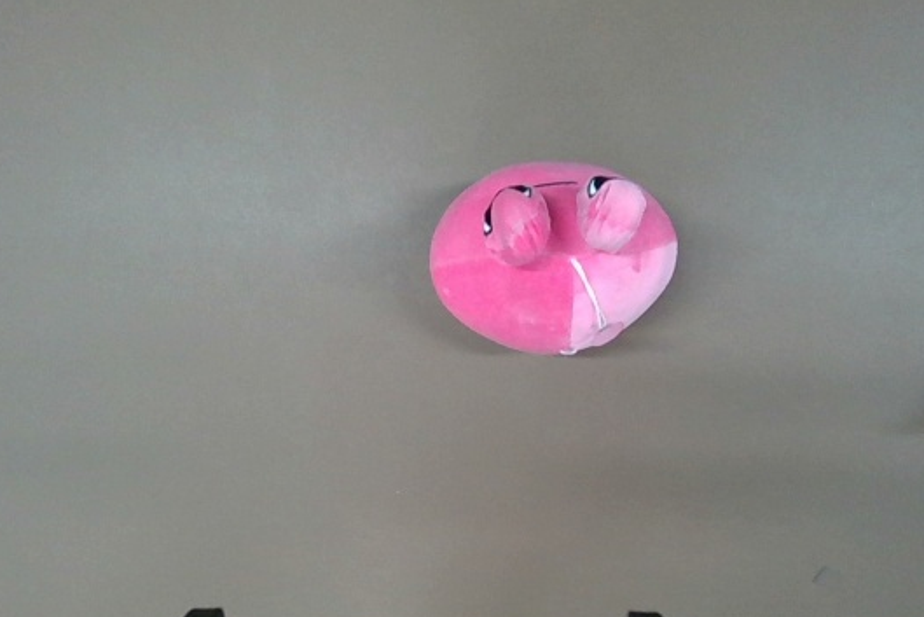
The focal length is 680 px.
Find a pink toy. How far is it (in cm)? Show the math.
Position in the image: (554, 252)
Edges: (430, 258), (675, 258)
Span in the image = 675 - 430 = 245 px
Real span: about 18.4 cm
Distance from the camera = focal length * real span / span in the image = 680 * 18.4 / 245 = 51.1 cm
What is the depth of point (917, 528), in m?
0.633
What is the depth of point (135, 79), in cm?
60.1
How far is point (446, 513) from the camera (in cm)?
65.6
